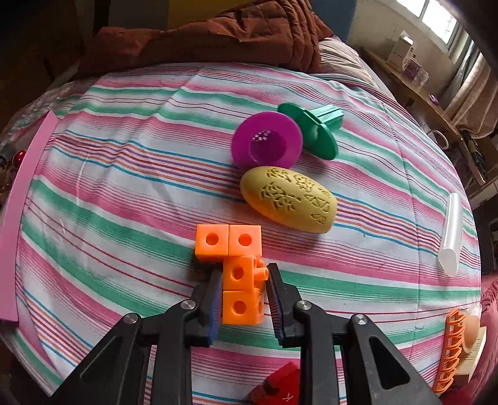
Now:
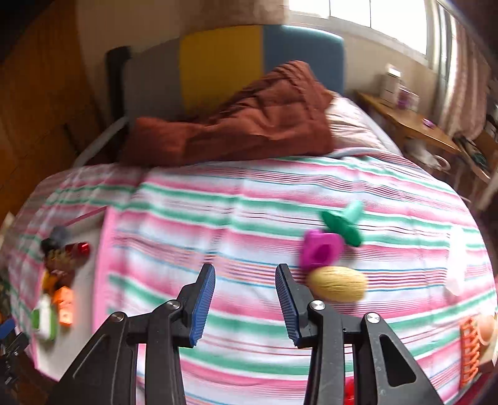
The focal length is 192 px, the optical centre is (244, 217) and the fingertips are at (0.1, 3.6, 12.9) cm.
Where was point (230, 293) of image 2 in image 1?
[130, 190]
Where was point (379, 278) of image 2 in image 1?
[355, 211]
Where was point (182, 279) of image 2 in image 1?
[87, 174]
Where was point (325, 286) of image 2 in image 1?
[269, 193]
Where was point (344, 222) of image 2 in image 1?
[311, 120]
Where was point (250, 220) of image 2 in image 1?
[185, 110]
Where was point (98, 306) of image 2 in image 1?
[8, 212]
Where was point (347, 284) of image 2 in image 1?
[304, 198]
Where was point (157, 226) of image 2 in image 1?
[85, 122]
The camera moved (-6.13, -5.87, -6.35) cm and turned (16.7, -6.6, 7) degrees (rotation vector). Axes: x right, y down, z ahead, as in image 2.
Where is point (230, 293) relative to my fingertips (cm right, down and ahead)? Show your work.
Match in image 1: (130, 190)
Lens distortion: too large to triangulate
Estimated depth ≈ 21.4 cm
Right of the camera ≈ -1.7 cm
Down from the camera ≈ 9.0 cm
From the fingertips = (right, down, depth) - fingertips = (-1.7, 9.0, 21.4) - (0.1, 3.6, 12.9) = (-1.8, 5.4, 8.5) cm
Between the fingers? no
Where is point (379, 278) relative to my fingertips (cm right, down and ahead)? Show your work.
Match in image 1: (355, 211)
Lens distortion: too large to triangulate
Estimated depth ≈ 20.7 cm
Right of the camera ≈ 18.7 cm
Down from the camera ≈ 8.4 cm
From the fingertips = (right, down, depth) - fingertips = (18.7, 8.4, 20.7) - (0.1, 3.6, 12.9) = (18.6, 4.8, 7.8) cm
Between the fingers? no
